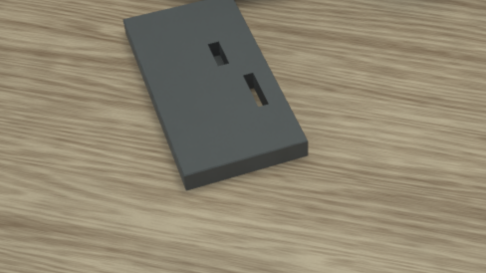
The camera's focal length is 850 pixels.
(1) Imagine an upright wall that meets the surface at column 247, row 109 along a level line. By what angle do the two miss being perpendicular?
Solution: 0 degrees.
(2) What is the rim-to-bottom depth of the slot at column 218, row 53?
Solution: 0.4 inches.
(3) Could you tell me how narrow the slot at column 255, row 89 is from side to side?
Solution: 0.2 inches.
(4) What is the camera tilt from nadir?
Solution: 43 degrees.
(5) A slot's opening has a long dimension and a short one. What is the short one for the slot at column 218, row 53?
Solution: 0.2 inches.
